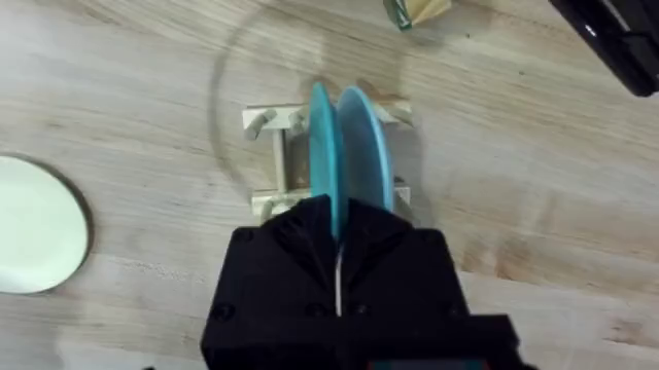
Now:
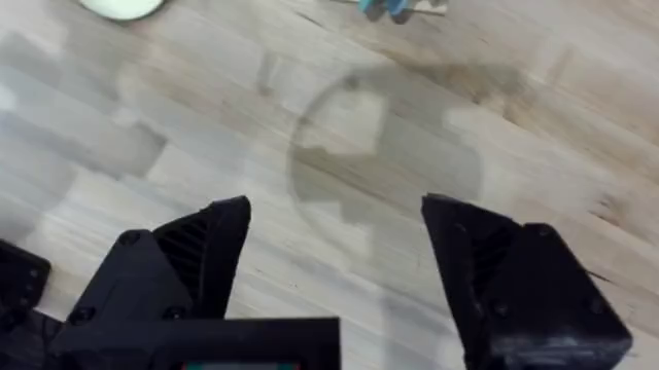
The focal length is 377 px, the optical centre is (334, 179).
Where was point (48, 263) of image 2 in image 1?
out of view
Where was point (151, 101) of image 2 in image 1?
[101, 354]
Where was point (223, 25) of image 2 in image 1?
[161, 261]
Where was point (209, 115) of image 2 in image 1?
[172, 351]
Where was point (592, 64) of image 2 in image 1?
[581, 204]
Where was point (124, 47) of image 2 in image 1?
[49, 310]
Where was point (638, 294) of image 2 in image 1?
out of view
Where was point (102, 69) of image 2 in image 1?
[30, 337]
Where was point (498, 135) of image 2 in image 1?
[496, 293]
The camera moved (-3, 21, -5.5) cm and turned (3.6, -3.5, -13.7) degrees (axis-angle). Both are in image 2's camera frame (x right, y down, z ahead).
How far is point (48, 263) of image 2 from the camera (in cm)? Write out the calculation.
In image 1: out of view, so can't triangulate
Estimated depth ≈ 44.2 cm
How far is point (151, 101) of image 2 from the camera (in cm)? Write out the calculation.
In image 1: (101, 354)
Lens distortion: small
With the camera's turn undone = (101, 354) rotated by (-3.6, 3.5, 13.7) degrees = (89, 318)
Disparity in y = 318 - 101 = 217 px
Pixels from centre = 318 - 179 = 139 px
Depth = (focal length * move down - pixels from centre * move ahead) / disparity = (377 * 21 - 139 * (-5.5)) / 217 = (7917 - (-764.5)) / 217 = 8681.5 / 217 = 40.0 cm
